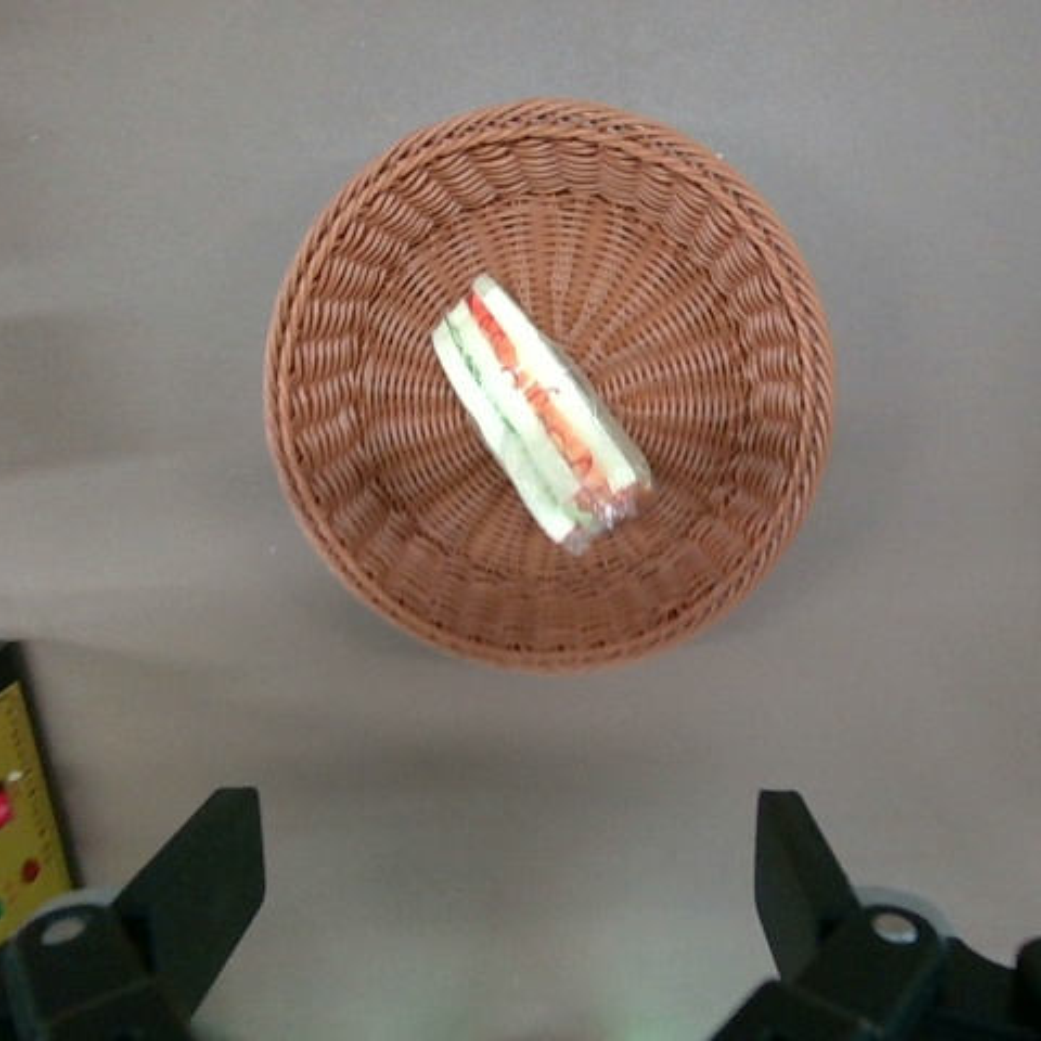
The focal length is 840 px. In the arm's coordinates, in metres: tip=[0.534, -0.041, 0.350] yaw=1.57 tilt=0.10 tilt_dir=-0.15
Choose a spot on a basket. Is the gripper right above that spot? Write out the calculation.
Basket: at (632, 243)
Spot straight below the gripper: (554, 525)
Offset right in the picture ≈ 0.039 m
Offset up in the picture ≈ 0.125 m
Picture right, in the arm's axes = (cos(yaw), sin(yaw)) = (cos(1.57), sin(1.57)) = (0.001, 1.000)
Picture up, in the arm's axes = (-sin(yaw), cos(yaw)) = (-1.000, 0.001)
Move = offset right * picture right + offset up * picture up = 0.039 * (0.001, 1.000) + 0.125 * (-1.000, 0.001) = (-0.125, 0.039) m
Target = tip + move = (0.534, -0.041) + (-0.125, 0.039) = (0.409, -0.002) m
Distance to move = sqrt((-0.125)^2 + 0.039^2) = 0.131 m
Lined up (within 0.02 m)? 0.131 >= 0.02, so no
